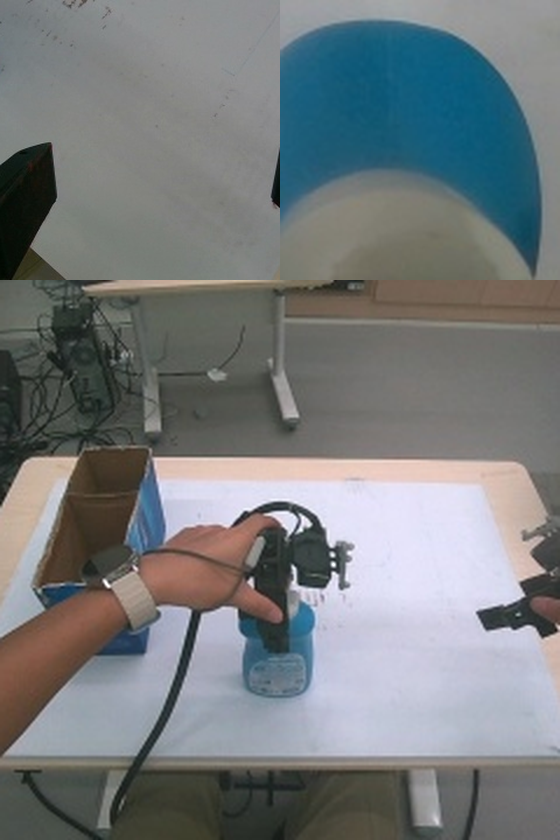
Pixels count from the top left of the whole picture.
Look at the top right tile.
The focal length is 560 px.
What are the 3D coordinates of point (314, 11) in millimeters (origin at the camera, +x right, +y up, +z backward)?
(-44, 54, -238)

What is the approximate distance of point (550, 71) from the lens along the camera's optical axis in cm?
25.8

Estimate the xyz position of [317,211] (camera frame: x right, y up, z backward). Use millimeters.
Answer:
(-11, -8, -63)

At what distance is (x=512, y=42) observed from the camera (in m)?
0.25

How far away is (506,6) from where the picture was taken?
252 millimetres

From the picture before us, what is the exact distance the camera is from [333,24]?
239 millimetres

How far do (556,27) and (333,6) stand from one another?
9.3cm

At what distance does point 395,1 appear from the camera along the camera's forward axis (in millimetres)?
243

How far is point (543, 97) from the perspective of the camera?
259mm

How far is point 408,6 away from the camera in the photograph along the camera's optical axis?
0.24 meters

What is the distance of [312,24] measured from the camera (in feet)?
0.78

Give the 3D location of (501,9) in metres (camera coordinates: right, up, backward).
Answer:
(0.032, 0.054, -0.251)

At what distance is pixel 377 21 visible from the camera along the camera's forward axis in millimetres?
241
